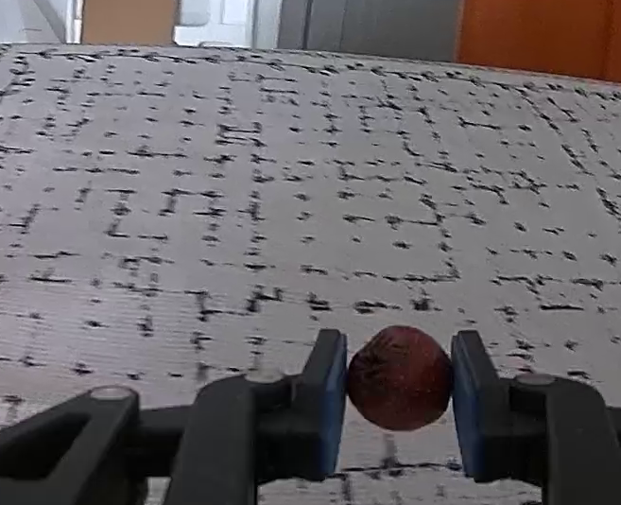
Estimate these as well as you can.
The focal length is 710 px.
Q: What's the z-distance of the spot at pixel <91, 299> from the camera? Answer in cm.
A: 27.6 centimeters
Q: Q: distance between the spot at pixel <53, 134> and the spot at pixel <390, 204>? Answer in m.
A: 0.202 meters
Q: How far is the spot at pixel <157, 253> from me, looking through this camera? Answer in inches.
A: 11.9 inches
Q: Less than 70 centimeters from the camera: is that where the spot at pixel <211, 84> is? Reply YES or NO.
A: YES
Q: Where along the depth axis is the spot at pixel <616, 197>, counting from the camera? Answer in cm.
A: 38.7 centimeters
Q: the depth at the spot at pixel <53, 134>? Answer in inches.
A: 15.5 inches
